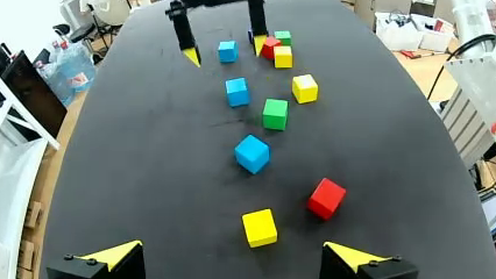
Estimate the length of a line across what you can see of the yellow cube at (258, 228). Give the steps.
True size ~ 3.1 cm
Opposite edges: (245, 232), (274, 224)
Size in pixels = sqrt((274 - 245)**2 + (232 - 224)**2) = 30 px
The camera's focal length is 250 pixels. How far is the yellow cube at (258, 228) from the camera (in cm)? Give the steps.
Depth = focal length * true size / size in pixels = 250 * 3.1 / 30 = 25.8 cm
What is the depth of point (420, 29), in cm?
140.0
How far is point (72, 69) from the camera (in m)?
1.676
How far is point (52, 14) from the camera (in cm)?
181.9
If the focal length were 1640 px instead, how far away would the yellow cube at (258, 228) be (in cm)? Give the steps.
Depth = focal length * true size / size in pixels = 1640 * 3.1 / 30 = 169.5 cm
